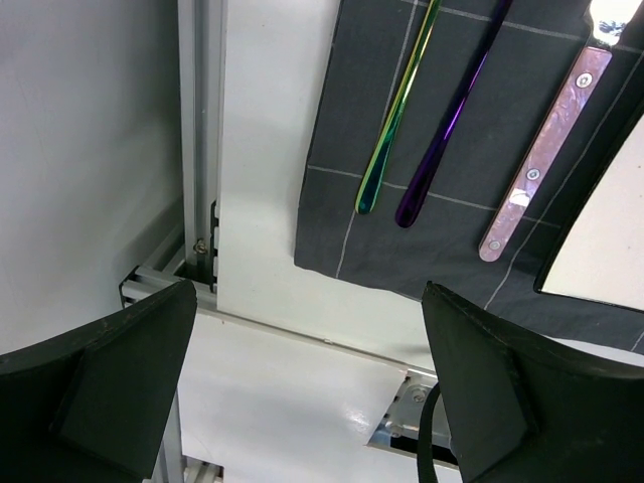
How far must I translate sideways so my jaws align with the pink-handled knife? [cm] Reply in plain English.
About 12.2 cm right, I think.
Does the dark placemat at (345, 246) lie on the left-hand or right-hand side of the gripper? Reply in plain English.
Going by the photo, right.
Estimate the straight-line distance from the gripper tips to the purple handle at (415, 196). [cm] Reply in plain English.
10.2 cm.
